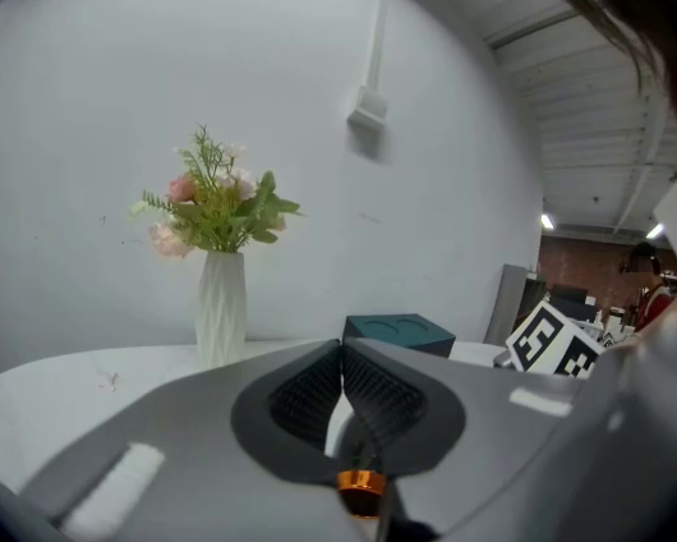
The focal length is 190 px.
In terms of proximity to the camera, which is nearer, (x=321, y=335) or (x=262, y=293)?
(x=262, y=293)

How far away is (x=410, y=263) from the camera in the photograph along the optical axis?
0.55 meters

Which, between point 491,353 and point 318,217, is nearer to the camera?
point 318,217

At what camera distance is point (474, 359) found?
0.47 metres

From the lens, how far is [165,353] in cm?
27.4

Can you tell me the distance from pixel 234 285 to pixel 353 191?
32.7 centimetres

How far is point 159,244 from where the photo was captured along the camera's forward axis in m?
0.20

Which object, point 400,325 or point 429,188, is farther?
point 429,188

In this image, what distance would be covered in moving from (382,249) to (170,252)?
17.51 inches

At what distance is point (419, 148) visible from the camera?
47.4 cm

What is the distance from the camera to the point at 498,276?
0.86 meters

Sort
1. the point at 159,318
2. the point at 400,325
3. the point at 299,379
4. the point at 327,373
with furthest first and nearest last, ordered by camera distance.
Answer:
the point at 400,325, the point at 159,318, the point at 327,373, the point at 299,379

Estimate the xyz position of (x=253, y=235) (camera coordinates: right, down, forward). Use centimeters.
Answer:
(-11.9, -4.7, 25.1)

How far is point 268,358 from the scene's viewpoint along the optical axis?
0.08 m

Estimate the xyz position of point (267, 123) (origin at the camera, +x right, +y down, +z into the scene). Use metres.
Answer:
(-0.145, -0.298, 0.309)

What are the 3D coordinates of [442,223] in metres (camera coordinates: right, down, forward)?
(0.342, -0.150, 0.573)

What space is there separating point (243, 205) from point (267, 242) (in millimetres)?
75

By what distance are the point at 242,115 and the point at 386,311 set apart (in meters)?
0.60

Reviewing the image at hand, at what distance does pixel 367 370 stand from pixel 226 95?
1.616 feet

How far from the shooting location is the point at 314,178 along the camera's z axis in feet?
1.24

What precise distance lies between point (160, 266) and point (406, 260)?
0.59 metres

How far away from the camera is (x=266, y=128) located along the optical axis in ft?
1.02

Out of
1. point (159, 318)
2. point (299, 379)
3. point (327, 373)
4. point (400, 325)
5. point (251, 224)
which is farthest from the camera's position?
point (400, 325)
